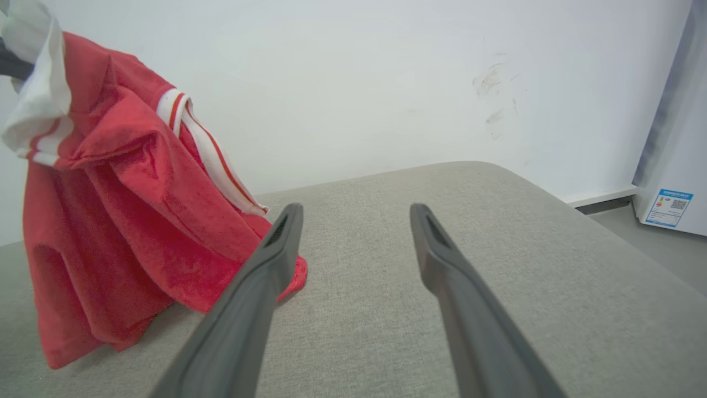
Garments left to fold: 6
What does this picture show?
A gripper's two dark fingers reach over a grey surface beside a red garment with white trim, with a pale wall behind.

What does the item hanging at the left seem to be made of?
It seems to be made of soft fabric.

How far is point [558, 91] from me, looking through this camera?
It's about 0.651 m away.

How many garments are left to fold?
There are 6 garments left to fold.

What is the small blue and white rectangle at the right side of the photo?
It looks like a printed label or sticker.

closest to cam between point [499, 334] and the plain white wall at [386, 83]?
Point [499, 334], I think.

